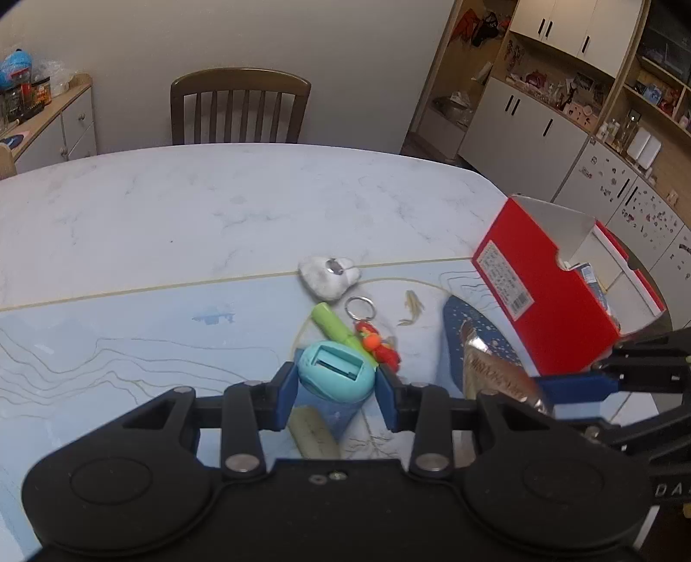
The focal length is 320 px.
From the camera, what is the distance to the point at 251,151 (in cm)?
46.4

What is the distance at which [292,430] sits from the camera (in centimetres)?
20.4

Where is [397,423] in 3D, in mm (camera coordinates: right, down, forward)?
(20, 44, 103)

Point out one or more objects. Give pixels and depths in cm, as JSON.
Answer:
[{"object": "table", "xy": [173, 216], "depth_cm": 32.9}]

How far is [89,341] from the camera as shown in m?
0.209

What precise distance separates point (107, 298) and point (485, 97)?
2772mm

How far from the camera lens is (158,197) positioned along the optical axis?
0.345m

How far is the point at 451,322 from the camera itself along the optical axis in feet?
1.059

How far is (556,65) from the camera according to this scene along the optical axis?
160.3 centimetres

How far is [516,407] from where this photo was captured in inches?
3.23

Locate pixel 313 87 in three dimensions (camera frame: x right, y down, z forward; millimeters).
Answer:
(-96, -768, 1012)

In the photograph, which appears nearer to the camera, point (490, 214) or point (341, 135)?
point (490, 214)

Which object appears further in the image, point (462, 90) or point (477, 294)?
point (462, 90)

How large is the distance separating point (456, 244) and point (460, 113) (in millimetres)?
2608

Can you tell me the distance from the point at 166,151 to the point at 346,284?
0.378m

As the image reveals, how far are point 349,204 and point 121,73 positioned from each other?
3.201ft

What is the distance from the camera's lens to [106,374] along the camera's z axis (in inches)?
7.78

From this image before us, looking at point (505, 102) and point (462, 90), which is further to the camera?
point (462, 90)
